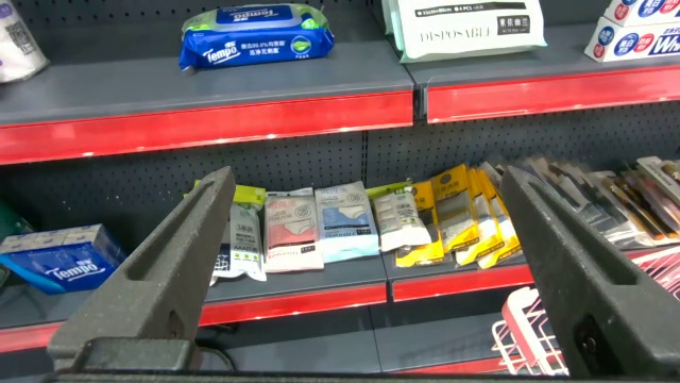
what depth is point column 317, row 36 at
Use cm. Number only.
42.8
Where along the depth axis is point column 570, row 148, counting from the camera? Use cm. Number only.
85.4
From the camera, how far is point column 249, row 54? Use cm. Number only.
42.8
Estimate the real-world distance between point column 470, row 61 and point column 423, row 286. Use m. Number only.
0.435
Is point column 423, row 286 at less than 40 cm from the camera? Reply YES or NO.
NO
